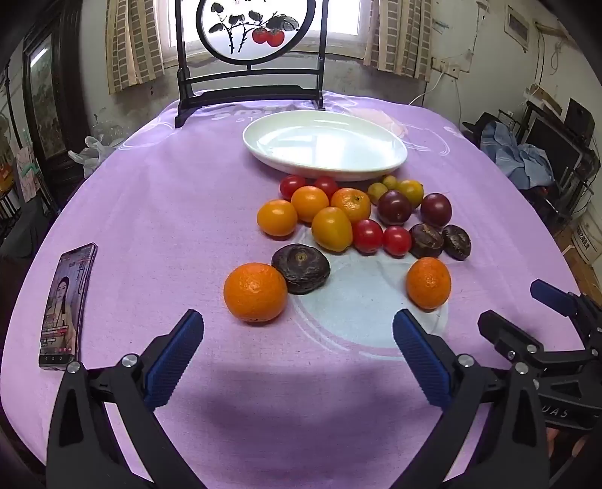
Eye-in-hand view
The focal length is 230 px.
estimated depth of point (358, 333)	16.3 cm.
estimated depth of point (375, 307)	17.7 cm.
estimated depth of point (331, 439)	11.2 cm.
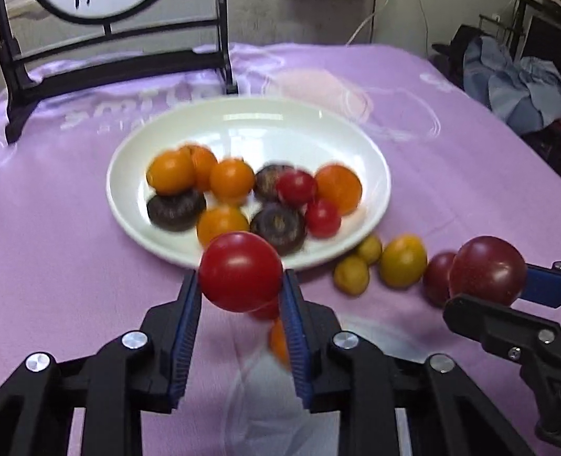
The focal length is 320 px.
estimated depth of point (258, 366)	19.0 cm.
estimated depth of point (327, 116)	34.7 cm.
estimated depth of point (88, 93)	41.1 cm.
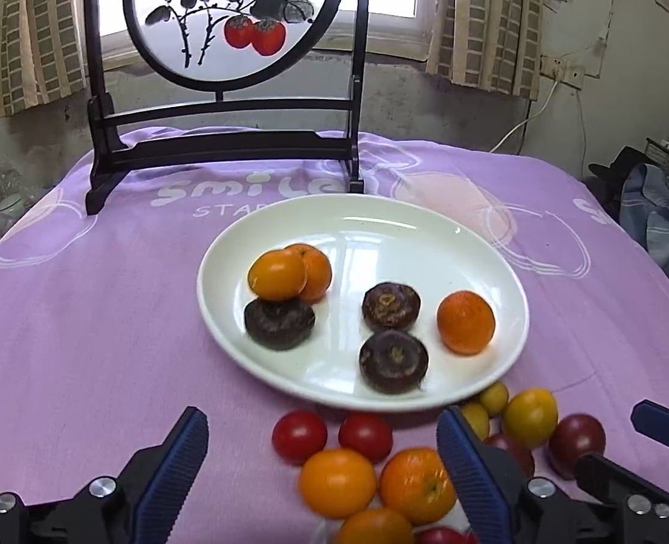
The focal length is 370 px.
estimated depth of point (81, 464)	16.3 cm.
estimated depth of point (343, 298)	29.2 cm.
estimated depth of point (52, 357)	21.9 cm.
